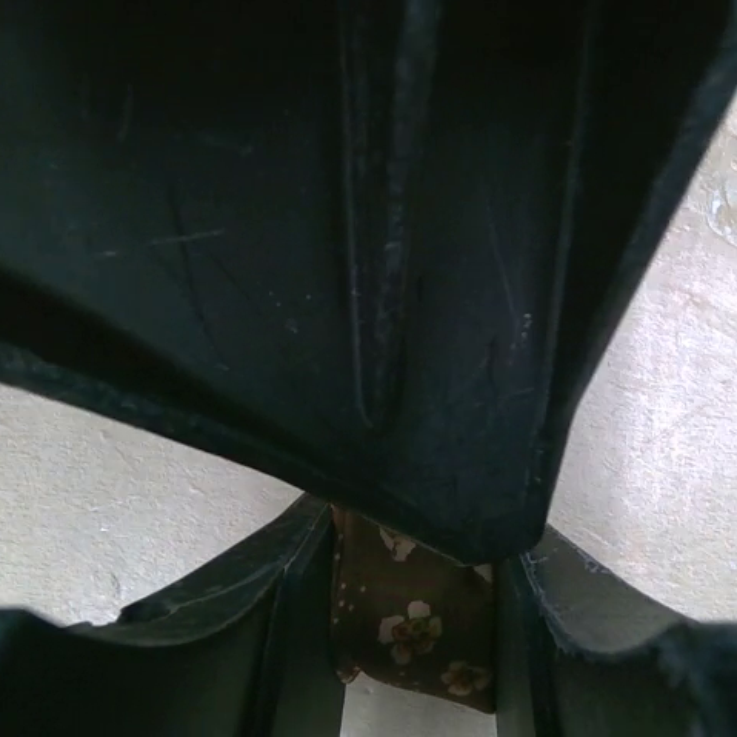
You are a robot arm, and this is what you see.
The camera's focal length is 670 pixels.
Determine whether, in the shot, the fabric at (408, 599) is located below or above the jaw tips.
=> In the shot, the fabric at (408, 599) is below the jaw tips.
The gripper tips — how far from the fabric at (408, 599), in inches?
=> 1.6 inches in a straight line.
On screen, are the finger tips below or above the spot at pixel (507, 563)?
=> In the shot, the finger tips are above the spot at pixel (507, 563).
